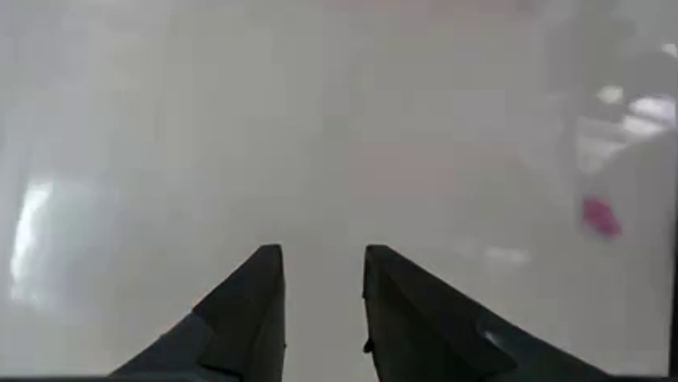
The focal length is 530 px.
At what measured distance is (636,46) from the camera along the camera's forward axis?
0.496m

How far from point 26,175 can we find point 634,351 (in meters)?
0.486

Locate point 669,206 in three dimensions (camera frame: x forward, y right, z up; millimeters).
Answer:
(492, 284, -13)

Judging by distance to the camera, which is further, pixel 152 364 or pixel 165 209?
pixel 165 209

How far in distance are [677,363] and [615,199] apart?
0.472 ft

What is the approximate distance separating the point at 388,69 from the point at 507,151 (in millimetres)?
120

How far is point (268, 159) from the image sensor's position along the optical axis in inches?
14.85

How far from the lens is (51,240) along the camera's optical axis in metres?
0.317

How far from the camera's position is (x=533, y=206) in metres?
0.450

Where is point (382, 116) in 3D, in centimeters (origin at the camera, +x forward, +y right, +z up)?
(41.1, 3.2, 5.7)

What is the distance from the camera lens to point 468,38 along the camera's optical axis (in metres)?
0.439

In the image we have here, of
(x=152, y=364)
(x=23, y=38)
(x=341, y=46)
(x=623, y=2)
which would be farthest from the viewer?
(x=623, y=2)

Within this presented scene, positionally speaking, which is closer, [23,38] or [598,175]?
[23,38]

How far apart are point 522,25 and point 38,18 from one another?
0.375 m

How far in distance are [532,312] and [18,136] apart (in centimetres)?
40.0

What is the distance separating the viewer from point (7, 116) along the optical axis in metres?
0.313

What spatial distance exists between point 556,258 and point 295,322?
0.742ft

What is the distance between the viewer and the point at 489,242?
17.17 inches

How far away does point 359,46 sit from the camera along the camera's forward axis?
1.326 feet

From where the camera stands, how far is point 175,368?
0.059m

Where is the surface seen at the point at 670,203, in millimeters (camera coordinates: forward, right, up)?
(493, 286, -10)

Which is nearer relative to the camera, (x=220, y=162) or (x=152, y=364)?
(x=152, y=364)

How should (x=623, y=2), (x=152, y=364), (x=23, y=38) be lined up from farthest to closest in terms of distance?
(x=623, y=2), (x=23, y=38), (x=152, y=364)
